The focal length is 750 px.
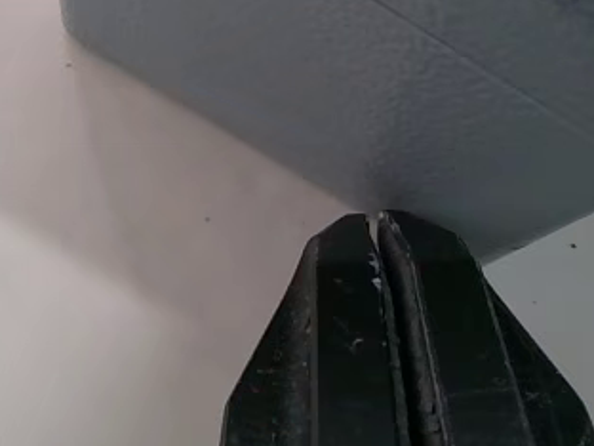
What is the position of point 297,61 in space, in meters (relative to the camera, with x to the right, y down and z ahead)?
(0.000, -0.017, 0.078)

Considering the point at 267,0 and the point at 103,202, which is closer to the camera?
the point at 267,0

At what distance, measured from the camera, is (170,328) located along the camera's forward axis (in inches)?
3.84

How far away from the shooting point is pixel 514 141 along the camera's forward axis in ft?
0.238

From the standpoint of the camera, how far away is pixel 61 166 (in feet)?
0.328

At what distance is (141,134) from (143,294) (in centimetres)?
2.2

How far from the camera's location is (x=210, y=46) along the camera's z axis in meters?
0.083

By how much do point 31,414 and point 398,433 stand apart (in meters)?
0.050

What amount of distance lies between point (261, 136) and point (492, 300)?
0.117ft

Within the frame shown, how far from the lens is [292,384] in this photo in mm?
66

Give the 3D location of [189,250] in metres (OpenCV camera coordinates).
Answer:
(-0.014, 0.004, 0.101)

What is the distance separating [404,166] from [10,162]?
5.2 cm

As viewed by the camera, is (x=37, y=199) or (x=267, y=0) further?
(x=37, y=199)

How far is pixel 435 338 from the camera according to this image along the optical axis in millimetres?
66

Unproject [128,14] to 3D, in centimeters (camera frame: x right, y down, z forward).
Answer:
(-1.9, -2.4, 8.4)

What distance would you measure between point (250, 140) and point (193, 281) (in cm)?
2.1

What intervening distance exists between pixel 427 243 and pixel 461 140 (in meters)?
0.011

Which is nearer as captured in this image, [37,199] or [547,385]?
[547,385]

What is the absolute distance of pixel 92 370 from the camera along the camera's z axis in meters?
0.093

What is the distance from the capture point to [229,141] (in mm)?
106

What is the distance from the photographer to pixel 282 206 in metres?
0.106
